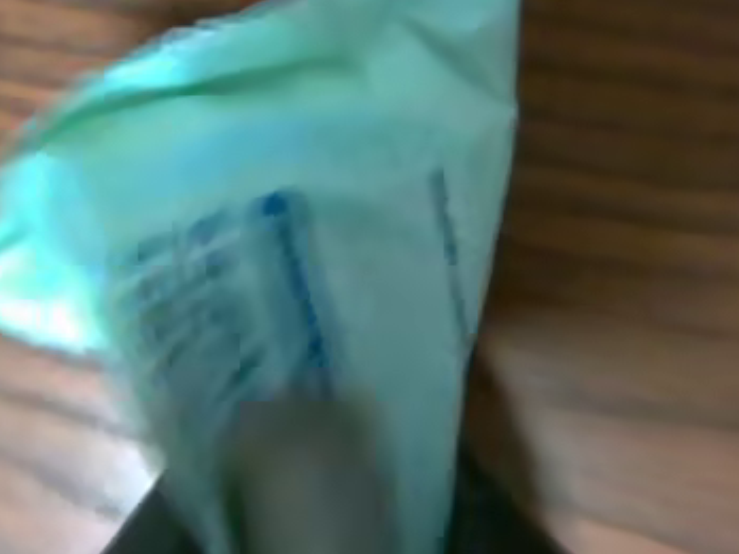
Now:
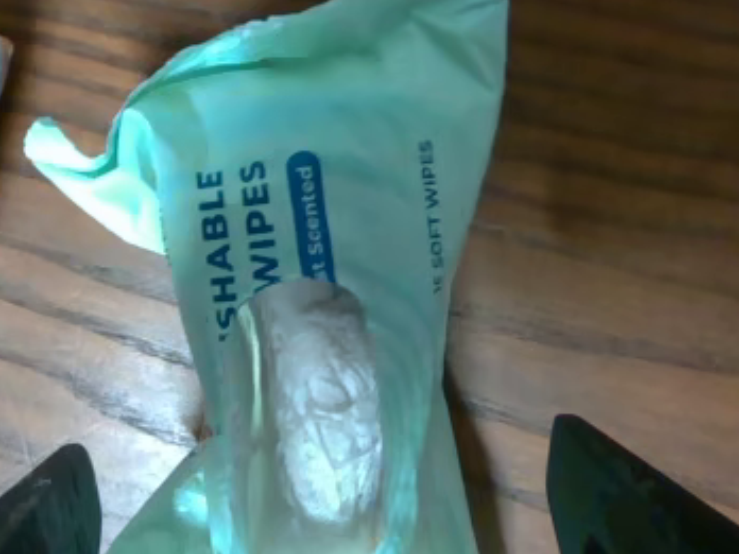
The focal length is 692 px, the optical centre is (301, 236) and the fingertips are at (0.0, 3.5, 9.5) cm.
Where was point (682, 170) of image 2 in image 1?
[718, 209]
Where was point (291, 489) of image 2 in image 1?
out of view
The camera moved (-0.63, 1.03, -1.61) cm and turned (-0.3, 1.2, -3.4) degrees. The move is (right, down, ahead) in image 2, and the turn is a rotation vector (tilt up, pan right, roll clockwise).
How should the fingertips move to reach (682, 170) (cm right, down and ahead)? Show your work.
In image 1: (718, 209)
Lens distortion: small
With the camera's turn undone = (718, 209) rotated by (0.3, -1.2, 3.4) degrees = (700, 230)
Shift in y = 230 - 170 = 60 px
Pixels from centre = 230 - 236 = -6 px
Depth = (focal length · move down - pixels from centre · move ahead) / shift = (692 · 1.03 - (-6) · (-1.61)) / 60 = (712.76 - 9.66) / 60 = 703.1 / 60 = 11.7 cm
Right of the camera = (x - centre x) · depth / focal length = (682 - 301) · 11.7 / 692 = 6.4 cm
Down from the camera = (y - centre y) · depth / focal length = (170 - 236) · 11.7 / 692 = -1.1 cm
From the fingertips = (right, down, depth) - fingertips = (6.4, -1.1, 11.7) - (0.0, 3.5, 9.5) = (6.4, -4.6, 2.2) cm
Between the fingers? no
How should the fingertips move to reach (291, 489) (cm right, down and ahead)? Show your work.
In image 1: out of view, so can't triangulate
Depth by eye ≈ 8.0 cm
Right of the camera = (x - centre x) · depth / focal length = (291 - 301) · 8.0 / 692 = -0.1 cm
Down from the camera = (y - centre y) · depth / focal length = (489 - 236) · 8.0 / 692 = 2.9 cm
From the fingertips = (right, down, depth) - fingertips = (-0.1, 2.9, 8.0) - (0.0, 3.5, 9.5) = (-0.1, -0.6, -1.5) cm
Between the fingers? maybe
